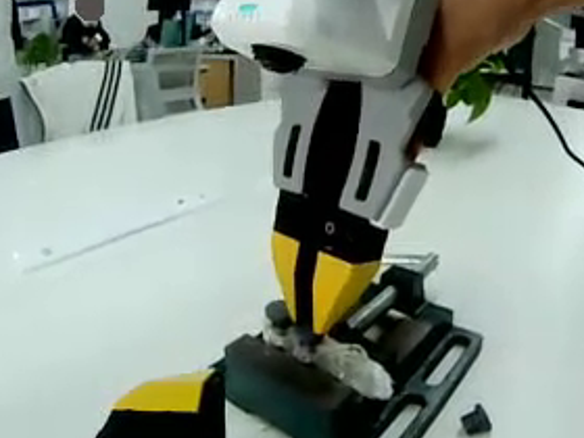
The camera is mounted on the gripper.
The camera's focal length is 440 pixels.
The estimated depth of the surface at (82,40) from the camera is 3.575 meters.
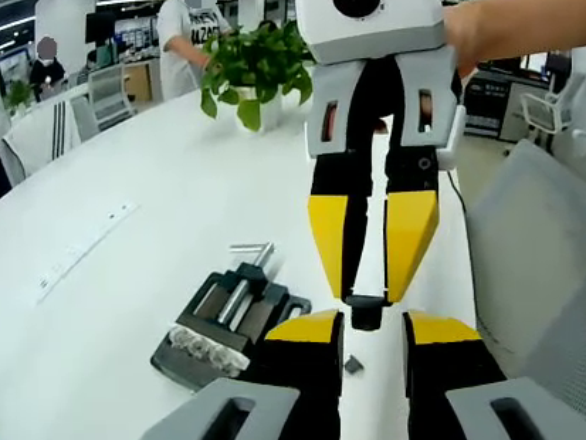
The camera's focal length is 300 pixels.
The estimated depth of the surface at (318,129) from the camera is 0.155 meters.
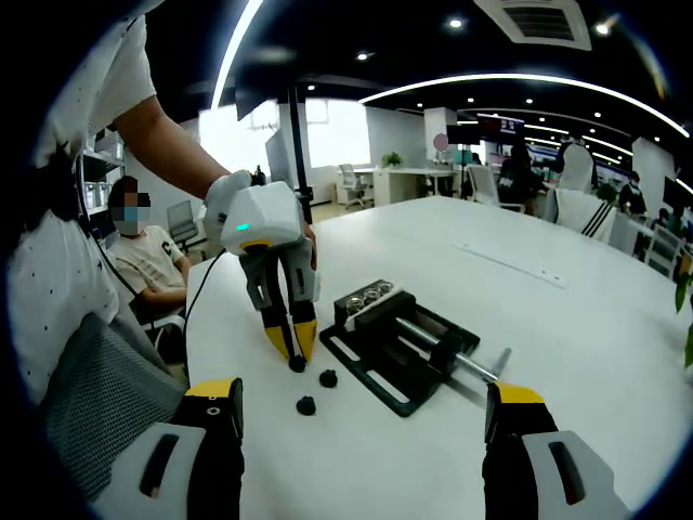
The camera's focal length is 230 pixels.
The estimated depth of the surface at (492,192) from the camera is 1.797 meters.
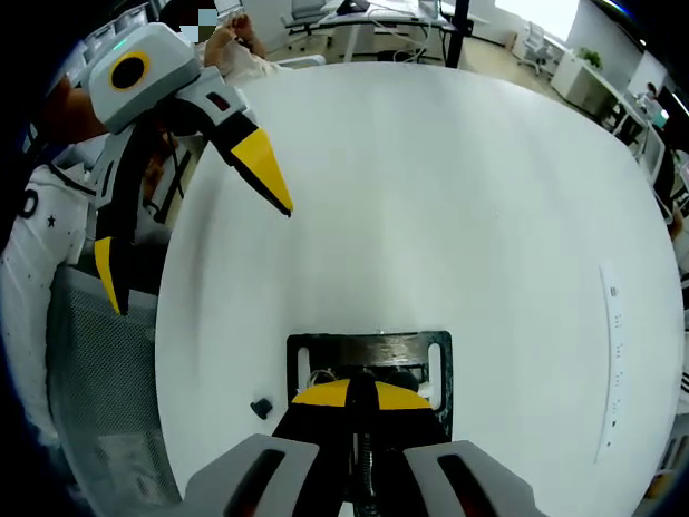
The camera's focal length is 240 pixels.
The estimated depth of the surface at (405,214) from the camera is 0.227 meters.
